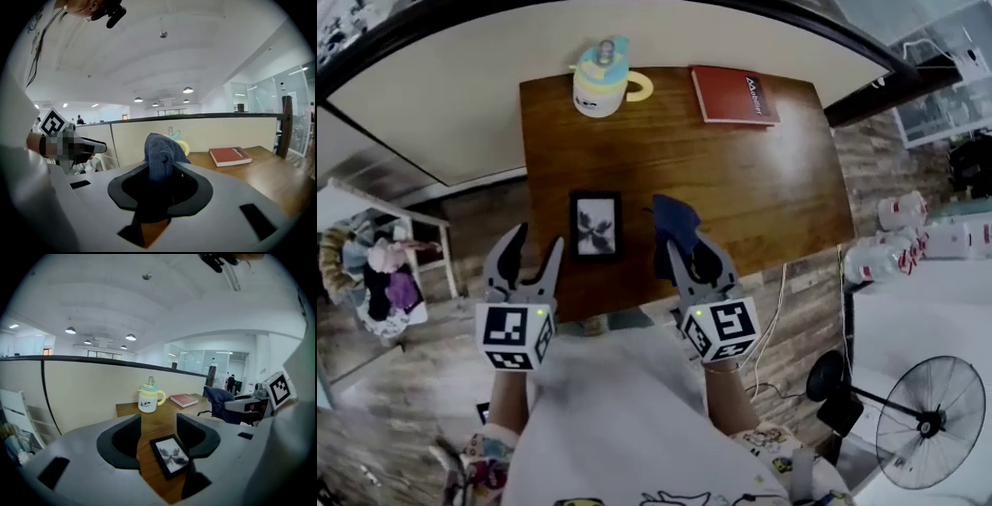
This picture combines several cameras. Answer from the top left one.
What's the depth to the cloth at (161, 156) in meters?

0.08 m

What's the depth to pixel (203, 129) in meters?

0.49 m

What's the depth to pixel (193, 96) in meters?

5.30 m

What's the depth to pixel (137, 111) in meters?

5.55 m

What's the depth to pixel (132, 129) in meters?

0.66 m

